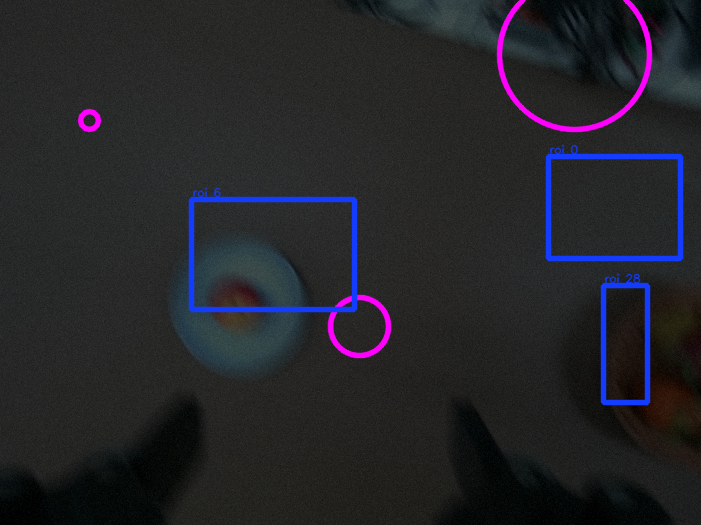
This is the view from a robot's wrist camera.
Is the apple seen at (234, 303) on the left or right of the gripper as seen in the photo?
left
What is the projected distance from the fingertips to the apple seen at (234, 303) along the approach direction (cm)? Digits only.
41.4
